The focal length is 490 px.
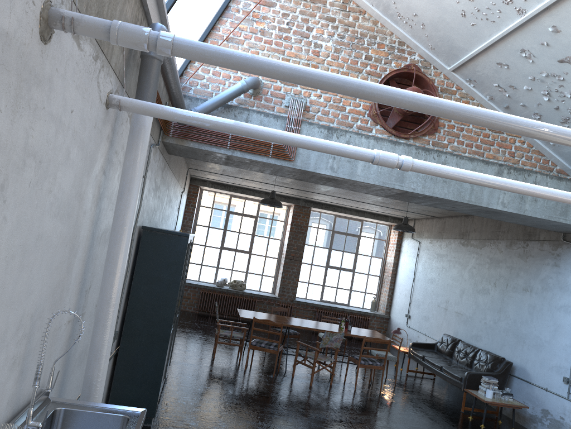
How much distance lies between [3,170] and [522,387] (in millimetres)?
9387

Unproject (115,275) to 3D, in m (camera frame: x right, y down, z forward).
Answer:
(-1.20, 0.43, 3.49)

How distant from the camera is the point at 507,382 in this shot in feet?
30.6

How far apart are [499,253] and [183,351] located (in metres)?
6.77

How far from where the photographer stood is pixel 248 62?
216 centimetres

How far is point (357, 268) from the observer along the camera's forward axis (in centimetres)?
1624

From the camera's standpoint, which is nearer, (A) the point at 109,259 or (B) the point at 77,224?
(B) the point at 77,224

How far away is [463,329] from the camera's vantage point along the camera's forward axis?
11.2 m

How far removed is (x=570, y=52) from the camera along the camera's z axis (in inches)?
214

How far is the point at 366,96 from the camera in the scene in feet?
7.40

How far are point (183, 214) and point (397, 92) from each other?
12.9 metres

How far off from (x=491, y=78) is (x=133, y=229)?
16.5 ft

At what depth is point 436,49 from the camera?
6881mm

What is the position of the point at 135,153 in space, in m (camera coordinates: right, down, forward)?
(-1.08, -0.43, 3.54)

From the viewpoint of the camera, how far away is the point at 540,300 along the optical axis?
8855 mm

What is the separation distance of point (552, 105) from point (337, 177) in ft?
9.53

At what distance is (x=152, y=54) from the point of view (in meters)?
3.58

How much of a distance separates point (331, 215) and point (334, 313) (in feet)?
10.4

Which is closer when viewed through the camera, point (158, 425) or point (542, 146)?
point (158, 425)

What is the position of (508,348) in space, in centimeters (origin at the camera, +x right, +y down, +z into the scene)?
(427, 257, 949)

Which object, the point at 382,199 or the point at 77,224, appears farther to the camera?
the point at 382,199

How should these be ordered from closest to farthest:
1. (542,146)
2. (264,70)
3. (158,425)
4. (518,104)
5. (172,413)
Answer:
(264,70) < (158,425) < (172,413) < (518,104) < (542,146)

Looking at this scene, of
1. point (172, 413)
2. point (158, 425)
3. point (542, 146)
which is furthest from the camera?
point (542, 146)
